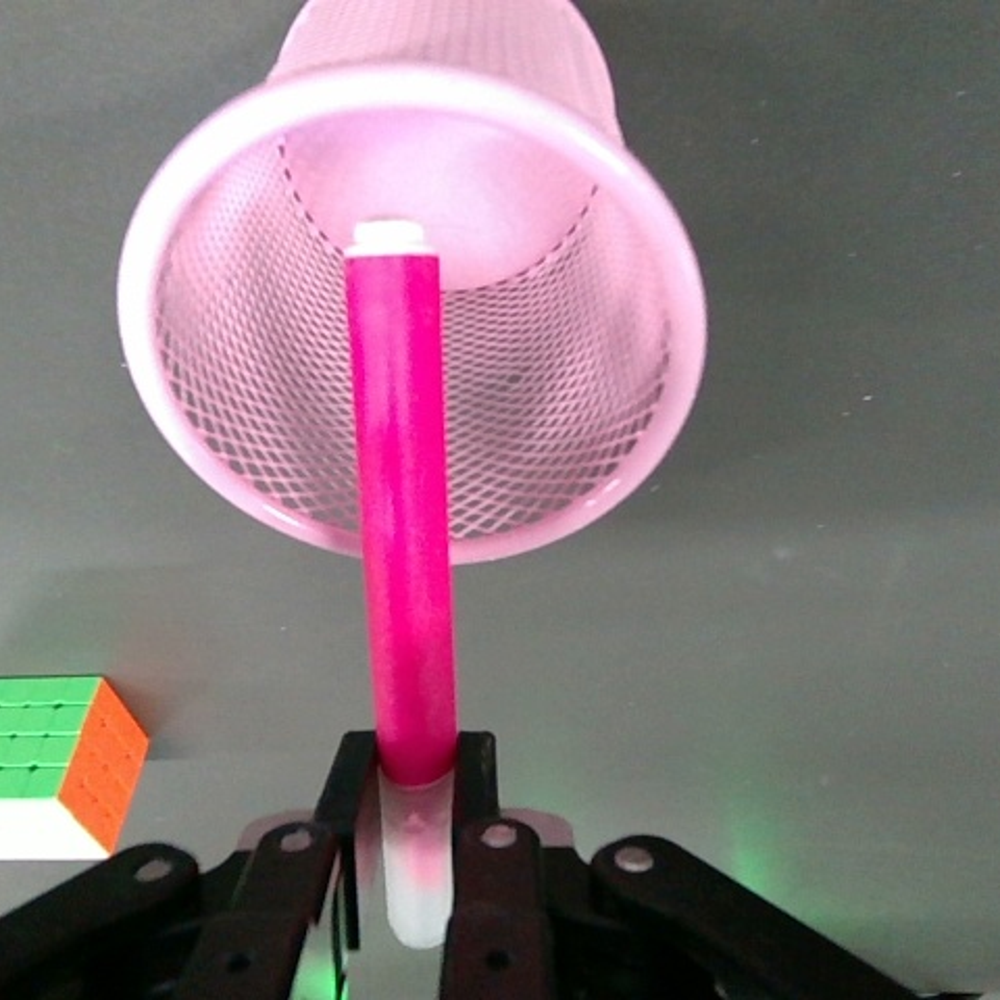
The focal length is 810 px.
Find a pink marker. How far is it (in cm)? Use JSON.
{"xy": [392, 269], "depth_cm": 11.3}
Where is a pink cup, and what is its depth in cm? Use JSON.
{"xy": [457, 115], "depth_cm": 9.3}
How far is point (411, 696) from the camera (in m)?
0.137
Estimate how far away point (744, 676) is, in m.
0.345
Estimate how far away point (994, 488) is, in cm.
26.6
